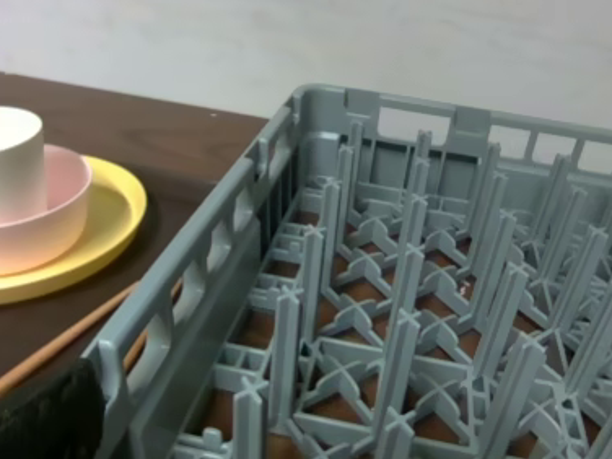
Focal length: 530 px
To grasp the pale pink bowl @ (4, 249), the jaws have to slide left.
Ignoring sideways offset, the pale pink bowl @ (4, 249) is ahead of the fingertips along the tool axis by 21 centimetres.
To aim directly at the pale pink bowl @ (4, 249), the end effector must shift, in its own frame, down.
